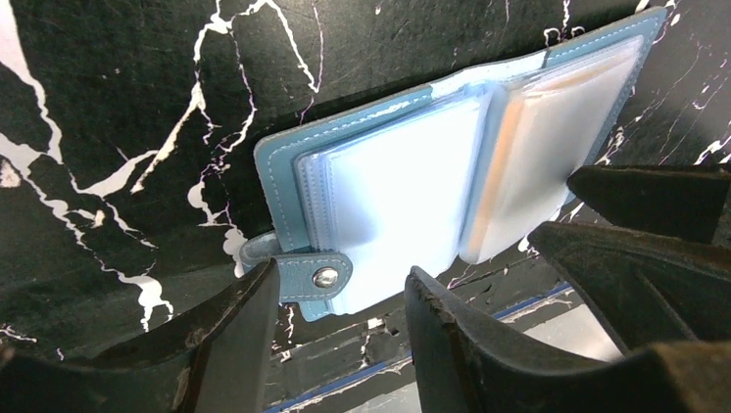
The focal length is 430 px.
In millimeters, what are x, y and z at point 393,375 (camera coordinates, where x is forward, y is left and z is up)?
(302, -20, -121)

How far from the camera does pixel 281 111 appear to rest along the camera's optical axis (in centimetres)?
11.9

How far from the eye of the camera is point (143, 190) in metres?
0.115

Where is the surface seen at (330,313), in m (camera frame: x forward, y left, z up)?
(0.193, 0.016, -0.049)

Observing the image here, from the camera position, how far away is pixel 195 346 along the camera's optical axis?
7.2 cm

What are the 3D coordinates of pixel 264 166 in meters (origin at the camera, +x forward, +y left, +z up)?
(0.123, 0.030, 0.012)

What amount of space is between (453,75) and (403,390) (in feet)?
0.920

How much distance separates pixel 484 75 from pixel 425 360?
0.305 ft

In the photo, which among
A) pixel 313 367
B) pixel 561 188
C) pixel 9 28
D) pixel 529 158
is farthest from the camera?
pixel 313 367

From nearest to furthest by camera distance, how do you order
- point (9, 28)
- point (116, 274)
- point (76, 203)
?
point (9, 28) < point (76, 203) < point (116, 274)

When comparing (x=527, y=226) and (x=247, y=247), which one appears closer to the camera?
(x=247, y=247)

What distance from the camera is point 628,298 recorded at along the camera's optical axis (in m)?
0.150

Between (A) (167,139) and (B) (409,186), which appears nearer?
(A) (167,139)

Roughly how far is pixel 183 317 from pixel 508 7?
12.6cm

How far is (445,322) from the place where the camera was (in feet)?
0.291

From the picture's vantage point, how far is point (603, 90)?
16.9cm

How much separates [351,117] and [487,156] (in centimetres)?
6.1

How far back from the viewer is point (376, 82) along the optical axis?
128 millimetres

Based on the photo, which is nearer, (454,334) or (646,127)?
(454,334)

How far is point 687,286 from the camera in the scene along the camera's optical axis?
13.4 centimetres

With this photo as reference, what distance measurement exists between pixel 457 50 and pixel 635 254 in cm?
8.9

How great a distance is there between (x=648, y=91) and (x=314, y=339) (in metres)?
0.200

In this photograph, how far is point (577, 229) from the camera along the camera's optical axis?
156mm
